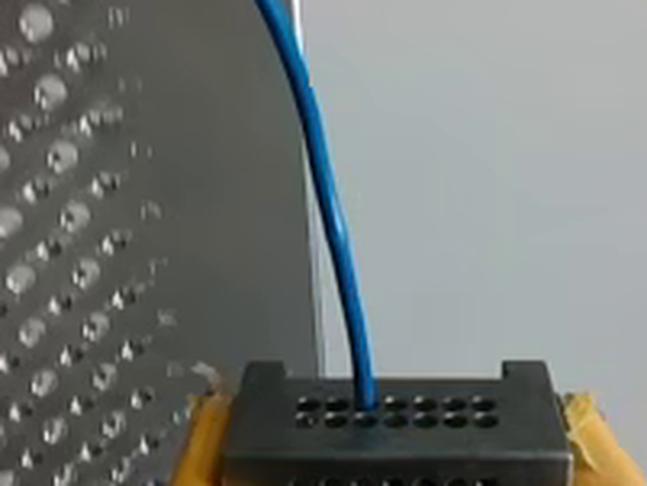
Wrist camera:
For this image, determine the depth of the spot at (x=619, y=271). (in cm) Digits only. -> 110.4
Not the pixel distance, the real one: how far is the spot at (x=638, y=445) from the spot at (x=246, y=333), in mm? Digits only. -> 1003
